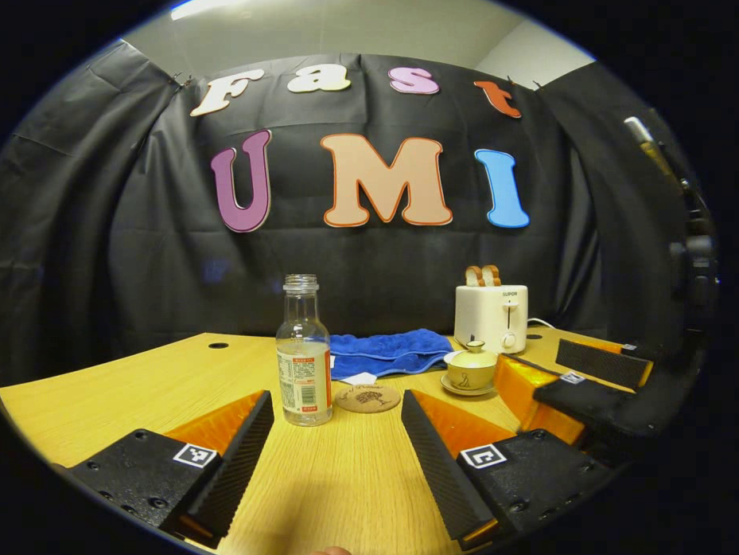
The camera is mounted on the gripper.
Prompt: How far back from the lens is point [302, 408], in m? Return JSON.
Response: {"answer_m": 0.25}

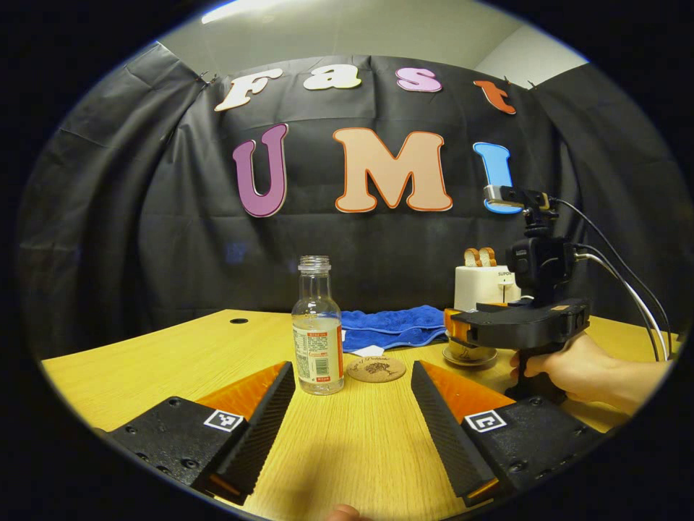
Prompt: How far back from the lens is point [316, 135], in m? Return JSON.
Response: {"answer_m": 0.65}

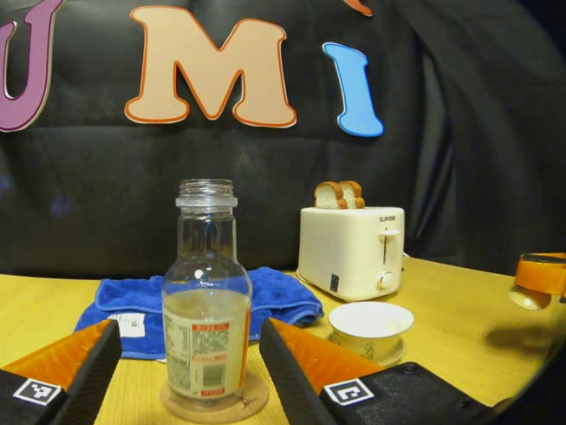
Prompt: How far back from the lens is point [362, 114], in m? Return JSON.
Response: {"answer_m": 0.64}

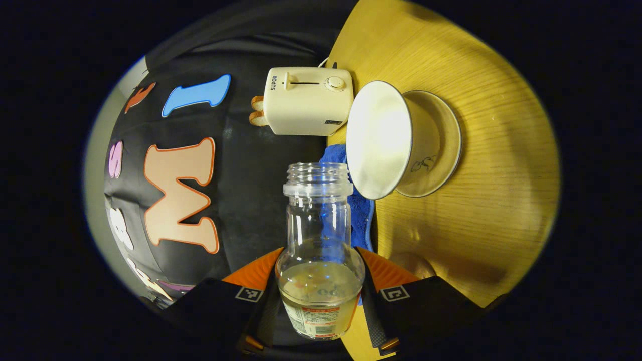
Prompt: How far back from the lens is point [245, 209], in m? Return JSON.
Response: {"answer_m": 0.42}

